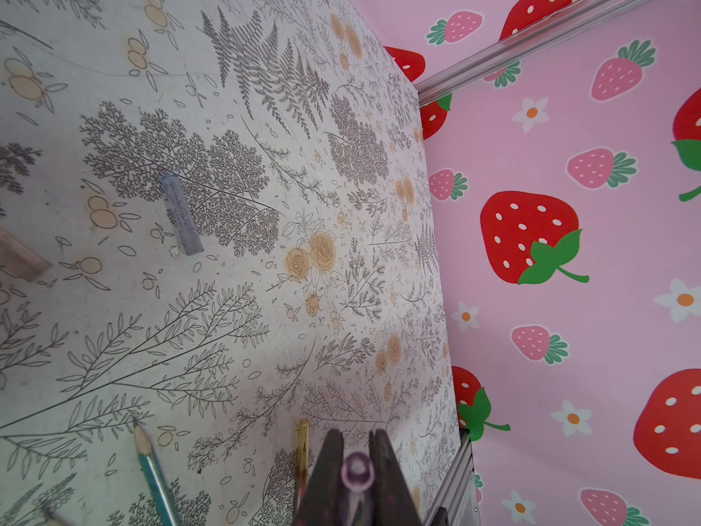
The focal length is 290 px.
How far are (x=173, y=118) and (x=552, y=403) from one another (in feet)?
2.244

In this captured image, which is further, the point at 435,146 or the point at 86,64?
the point at 435,146

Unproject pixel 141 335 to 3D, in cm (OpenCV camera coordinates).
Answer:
(-11.3, 3.7, 16.1)

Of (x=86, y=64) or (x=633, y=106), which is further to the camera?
(x=633, y=106)

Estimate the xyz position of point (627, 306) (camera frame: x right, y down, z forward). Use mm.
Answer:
(460, 68, 472)

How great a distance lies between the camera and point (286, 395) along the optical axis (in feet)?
0.770

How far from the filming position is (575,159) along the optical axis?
1.685ft

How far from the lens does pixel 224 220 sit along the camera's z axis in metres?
0.212

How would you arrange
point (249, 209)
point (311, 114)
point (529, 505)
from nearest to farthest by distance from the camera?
1. point (249, 209)
2. point (311, 114)
3. point (529, 505)

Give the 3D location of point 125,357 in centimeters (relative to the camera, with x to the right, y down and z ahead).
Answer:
(-11.6, 4.6, 15.4)

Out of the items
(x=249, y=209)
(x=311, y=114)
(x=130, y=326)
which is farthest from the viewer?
(x=311, y=114)

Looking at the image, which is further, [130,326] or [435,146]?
[435,146]

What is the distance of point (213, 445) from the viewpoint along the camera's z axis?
181 millimetres

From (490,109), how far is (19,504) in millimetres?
736

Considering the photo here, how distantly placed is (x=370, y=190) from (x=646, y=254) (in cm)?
46.2

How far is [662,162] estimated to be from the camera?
451mm

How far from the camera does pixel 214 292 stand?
0.650ft

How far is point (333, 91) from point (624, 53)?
505 mm

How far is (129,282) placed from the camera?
0.161 meters

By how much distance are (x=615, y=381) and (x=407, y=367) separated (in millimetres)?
377

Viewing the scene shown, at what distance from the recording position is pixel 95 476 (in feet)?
0.449

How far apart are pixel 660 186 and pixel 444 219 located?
0.340 metres

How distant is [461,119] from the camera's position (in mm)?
626
